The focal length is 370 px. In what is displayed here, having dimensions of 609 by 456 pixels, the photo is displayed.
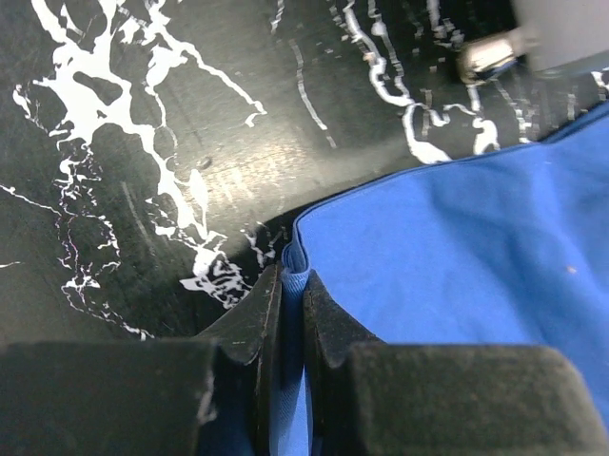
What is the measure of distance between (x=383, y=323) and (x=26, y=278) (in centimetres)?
15.8

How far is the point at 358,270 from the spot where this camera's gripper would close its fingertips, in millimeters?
46

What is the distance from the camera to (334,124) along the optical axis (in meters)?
0.19

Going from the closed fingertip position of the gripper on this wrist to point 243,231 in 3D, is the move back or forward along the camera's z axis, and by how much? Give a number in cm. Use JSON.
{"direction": "forward", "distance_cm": 2.3}

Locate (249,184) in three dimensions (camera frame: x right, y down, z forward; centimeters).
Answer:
(-2.2, -2.1, 17.2)

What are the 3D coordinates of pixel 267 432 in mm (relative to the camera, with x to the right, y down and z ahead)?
(-5, 36, 66)

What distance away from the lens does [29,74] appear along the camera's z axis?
137 millimetres

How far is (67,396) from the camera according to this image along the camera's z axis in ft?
0.10

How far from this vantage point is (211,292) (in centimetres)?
16.8

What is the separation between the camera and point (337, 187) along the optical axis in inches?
7.43

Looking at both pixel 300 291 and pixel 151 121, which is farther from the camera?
pixel 151 121

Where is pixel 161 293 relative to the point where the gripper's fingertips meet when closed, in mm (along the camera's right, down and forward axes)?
(-57, 8, 11)

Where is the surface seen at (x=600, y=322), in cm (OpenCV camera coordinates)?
(15.6, 4.8, 19.0)

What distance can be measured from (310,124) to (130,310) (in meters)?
0.12

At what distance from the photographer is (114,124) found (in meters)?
0.15

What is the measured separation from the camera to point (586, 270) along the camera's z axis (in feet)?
0.62

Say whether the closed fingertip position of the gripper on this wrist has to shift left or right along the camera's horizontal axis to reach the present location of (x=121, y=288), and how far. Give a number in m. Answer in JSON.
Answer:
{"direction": "left", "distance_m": 0.071}

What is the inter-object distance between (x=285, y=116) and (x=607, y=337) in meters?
0.20

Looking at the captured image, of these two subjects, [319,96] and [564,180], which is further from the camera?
[564,180]

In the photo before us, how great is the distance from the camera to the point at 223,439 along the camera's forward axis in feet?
0.14

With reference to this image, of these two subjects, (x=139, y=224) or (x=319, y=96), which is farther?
(x=319, y=96)

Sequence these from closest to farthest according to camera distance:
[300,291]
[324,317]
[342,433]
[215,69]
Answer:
[342,433], [324,317], [300,291], [215,69]

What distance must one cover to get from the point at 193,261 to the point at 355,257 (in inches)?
3.00

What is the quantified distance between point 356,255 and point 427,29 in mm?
132

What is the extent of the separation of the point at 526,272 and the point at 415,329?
2.59 inches

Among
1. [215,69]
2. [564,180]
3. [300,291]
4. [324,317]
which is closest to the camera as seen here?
[324,317]

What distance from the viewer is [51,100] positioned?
140 millimetres
